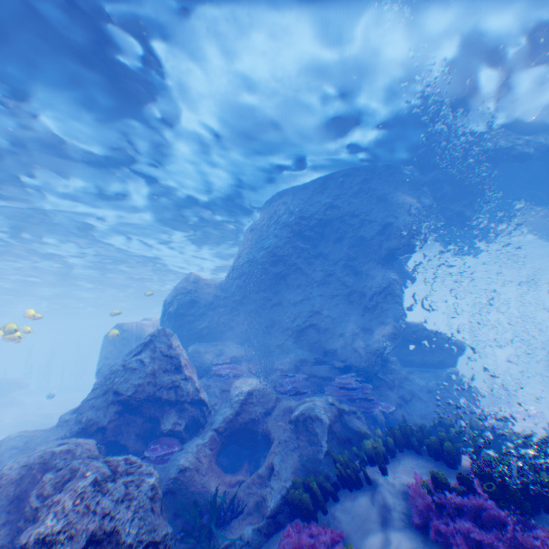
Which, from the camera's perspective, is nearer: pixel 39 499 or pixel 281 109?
pixel 39 499

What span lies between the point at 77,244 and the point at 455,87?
79.4 ft

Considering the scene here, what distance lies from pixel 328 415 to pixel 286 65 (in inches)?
409

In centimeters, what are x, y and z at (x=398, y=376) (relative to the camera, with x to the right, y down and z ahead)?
(529, 434, 1172)

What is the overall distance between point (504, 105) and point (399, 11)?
630 centimetres

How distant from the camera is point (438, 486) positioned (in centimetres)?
468

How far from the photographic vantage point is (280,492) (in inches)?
231

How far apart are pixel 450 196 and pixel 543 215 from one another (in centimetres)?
673

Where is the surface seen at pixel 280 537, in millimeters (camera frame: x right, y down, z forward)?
(103, 4838, 5051)

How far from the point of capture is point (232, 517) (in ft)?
19.1

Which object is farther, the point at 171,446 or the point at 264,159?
the point at 264,159

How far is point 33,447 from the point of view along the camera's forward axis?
721 cm

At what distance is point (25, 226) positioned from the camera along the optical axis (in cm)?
1766

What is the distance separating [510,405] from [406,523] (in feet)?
72.0

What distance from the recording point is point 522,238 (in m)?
24.4

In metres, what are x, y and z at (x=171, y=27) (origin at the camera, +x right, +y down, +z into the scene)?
(-2.76, -6.67, 7.40)

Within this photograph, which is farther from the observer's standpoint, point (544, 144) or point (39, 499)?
point (544, 144)

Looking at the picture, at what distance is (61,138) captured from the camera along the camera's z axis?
35.7 ft

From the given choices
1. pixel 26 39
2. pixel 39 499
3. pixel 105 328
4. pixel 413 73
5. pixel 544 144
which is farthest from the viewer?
pixel 105 328

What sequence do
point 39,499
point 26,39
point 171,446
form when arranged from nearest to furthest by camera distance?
point 39,499 → point 171,446 → point 26,39

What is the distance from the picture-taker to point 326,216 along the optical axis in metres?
13.6

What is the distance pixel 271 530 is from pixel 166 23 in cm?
1234

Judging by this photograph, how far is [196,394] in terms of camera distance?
27.9 ft
